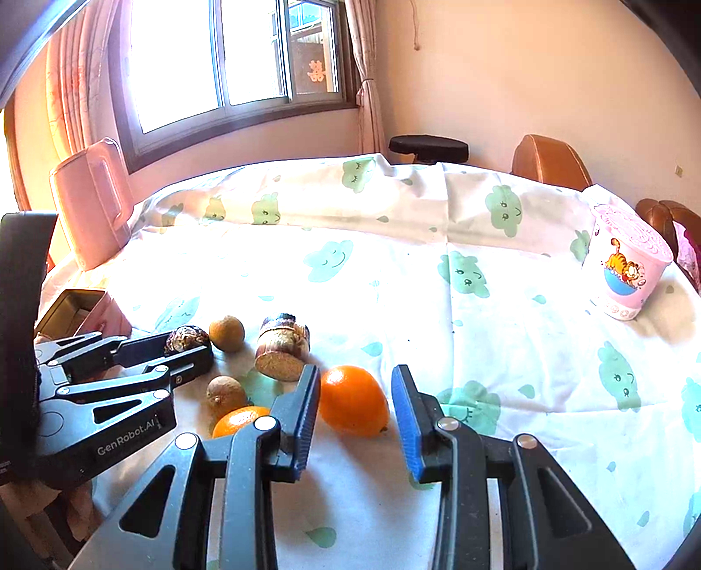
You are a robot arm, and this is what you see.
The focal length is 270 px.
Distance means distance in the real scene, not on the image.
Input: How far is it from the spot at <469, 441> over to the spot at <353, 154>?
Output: 230.0 centimetres
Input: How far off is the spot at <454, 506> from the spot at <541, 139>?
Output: 143.8 centimetres
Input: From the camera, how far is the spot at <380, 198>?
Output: 27.7 centimetres
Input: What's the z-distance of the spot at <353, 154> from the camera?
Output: 198.7 centimetres
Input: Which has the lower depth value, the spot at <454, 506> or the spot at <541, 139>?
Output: the spot at <454, 506>
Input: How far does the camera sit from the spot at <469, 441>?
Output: 6.6 centimetres
